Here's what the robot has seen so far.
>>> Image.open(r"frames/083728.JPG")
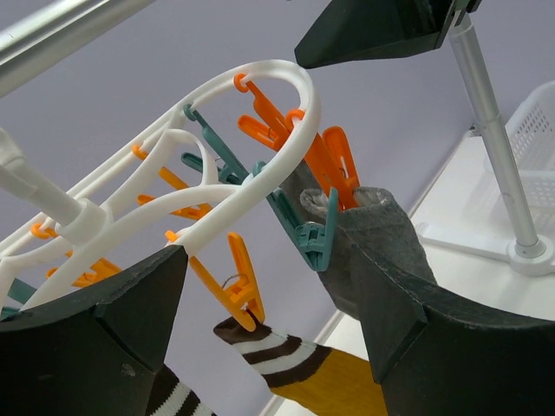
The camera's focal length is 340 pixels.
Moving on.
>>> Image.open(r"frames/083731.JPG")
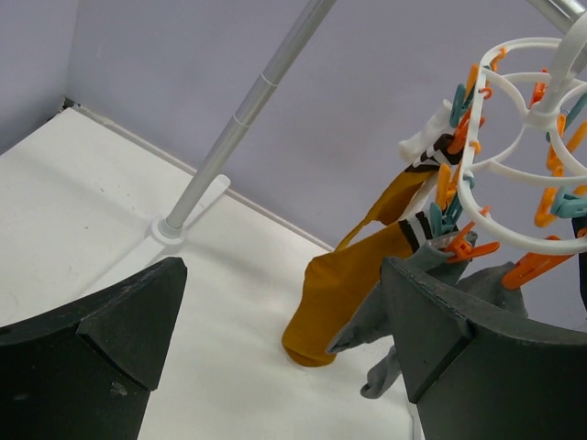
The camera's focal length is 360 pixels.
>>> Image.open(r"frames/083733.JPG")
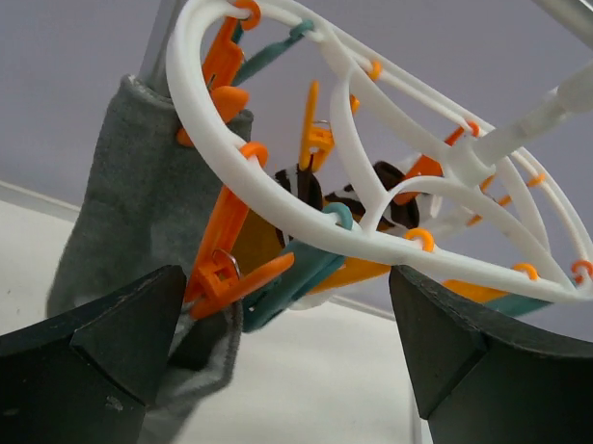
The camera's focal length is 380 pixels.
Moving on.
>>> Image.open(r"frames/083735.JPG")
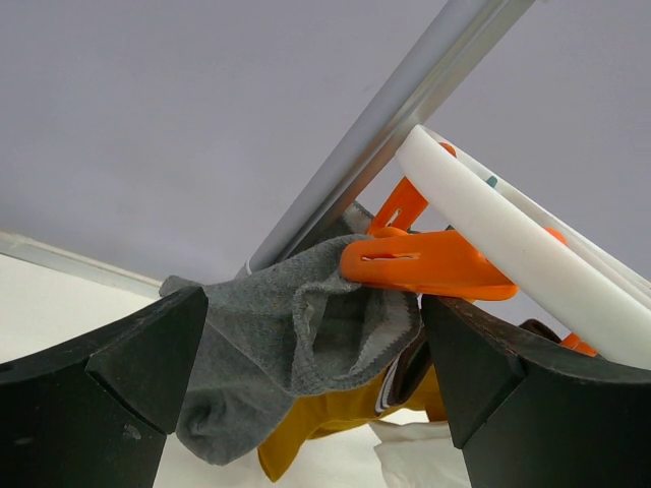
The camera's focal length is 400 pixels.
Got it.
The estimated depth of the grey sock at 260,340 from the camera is 6 inches.
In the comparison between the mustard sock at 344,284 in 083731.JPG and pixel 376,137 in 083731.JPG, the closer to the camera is the mustard sock at 344,284 in 083731.JPG.
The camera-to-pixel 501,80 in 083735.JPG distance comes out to 14 inches.
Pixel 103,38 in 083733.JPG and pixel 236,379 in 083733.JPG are 17 inches apart.
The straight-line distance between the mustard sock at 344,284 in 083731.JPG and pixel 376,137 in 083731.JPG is 12 inches.
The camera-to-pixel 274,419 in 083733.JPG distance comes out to 20 inches.
